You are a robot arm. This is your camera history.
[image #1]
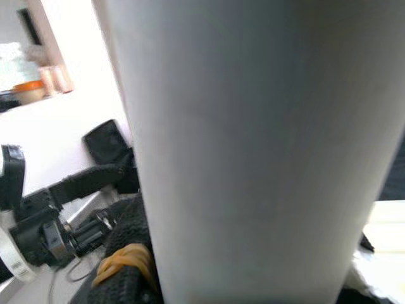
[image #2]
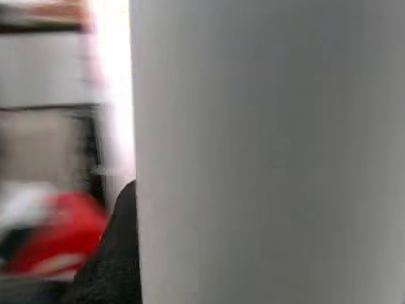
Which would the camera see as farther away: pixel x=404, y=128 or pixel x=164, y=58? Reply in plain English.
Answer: It's pixel x=164, y=58.
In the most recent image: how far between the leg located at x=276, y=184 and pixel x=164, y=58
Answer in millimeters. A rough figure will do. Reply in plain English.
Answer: Looks like 30 mm.
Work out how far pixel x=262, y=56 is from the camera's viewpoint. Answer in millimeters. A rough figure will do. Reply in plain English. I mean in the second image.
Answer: About 38 mm from the camera.
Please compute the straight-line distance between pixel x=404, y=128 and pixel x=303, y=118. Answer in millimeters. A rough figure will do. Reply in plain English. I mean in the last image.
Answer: Roughly 10 mm in a straight line.
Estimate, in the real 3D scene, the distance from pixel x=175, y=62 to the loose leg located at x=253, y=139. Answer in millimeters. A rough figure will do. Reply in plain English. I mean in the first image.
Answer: 26 mm
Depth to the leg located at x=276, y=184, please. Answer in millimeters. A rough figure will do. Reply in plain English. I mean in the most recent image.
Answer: Roughly 40 mm.
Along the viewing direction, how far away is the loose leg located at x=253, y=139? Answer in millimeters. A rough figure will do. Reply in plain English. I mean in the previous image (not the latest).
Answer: 63 mm, roughly.
